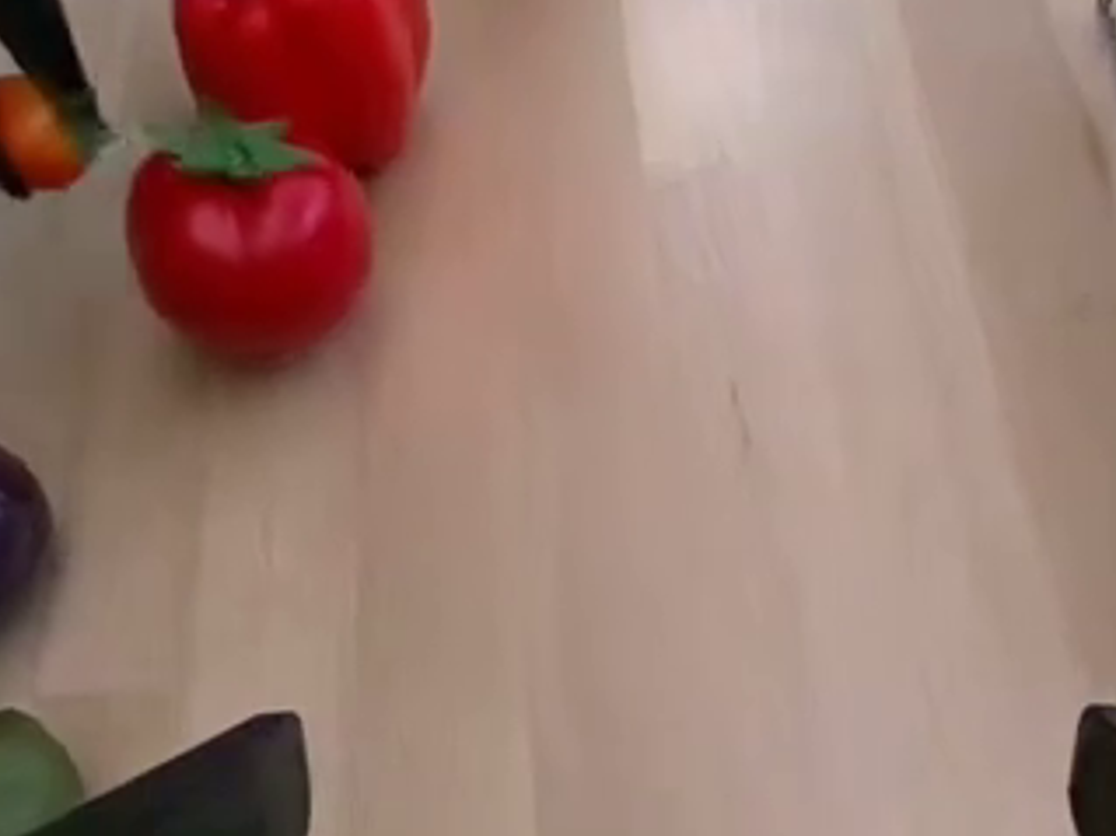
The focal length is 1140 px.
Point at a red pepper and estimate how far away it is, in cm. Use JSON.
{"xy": [306, 33], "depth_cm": 33.3}
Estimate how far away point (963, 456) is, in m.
0.323
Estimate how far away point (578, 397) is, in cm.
34.5
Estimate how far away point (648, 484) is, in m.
0.330
